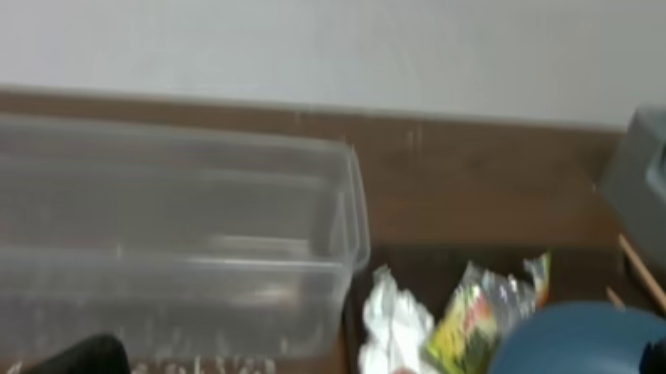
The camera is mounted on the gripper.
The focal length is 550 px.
Guess how far the spot at pixel (178, 228) is from the lens. Use metres.

0.442

Guess how far the spot at pixel (413, 289) is from the lens. Use metres.

0.431

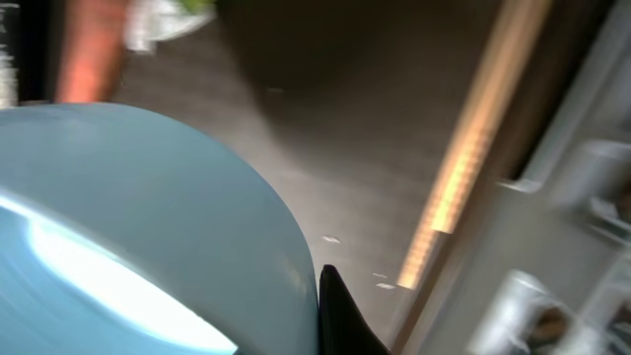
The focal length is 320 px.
Guess how far the spot at pixel (619, 89) is from the lens. Use metres.

0.144

Guess how far the spot at pixel (557, 61) is from the lens. Use metres.

0.178

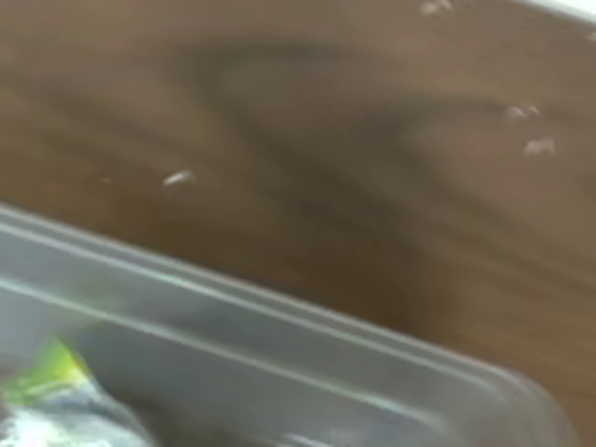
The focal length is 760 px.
Guess how far the spot at pixel (571, 208) is from the lens. Use metres.

0.322

Guess how far the spot at pixel (552, 429) is from the lens. Use metres.

0.275

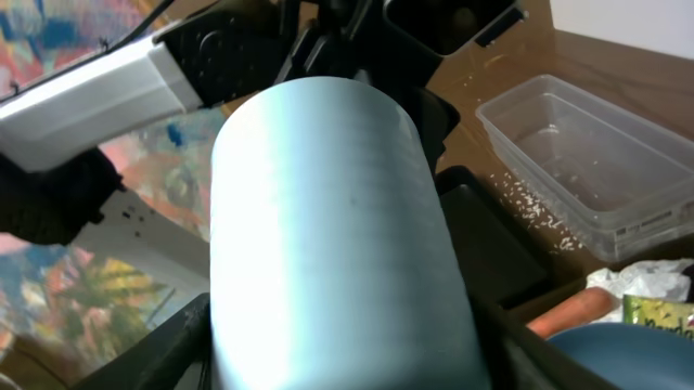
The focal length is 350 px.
Guess how far the spot at pixel (638, 141) is from the lens. Use metres.

0.437

Guess how far the spot at pixel (380, 202) is from the lens. Use metres.

0.083

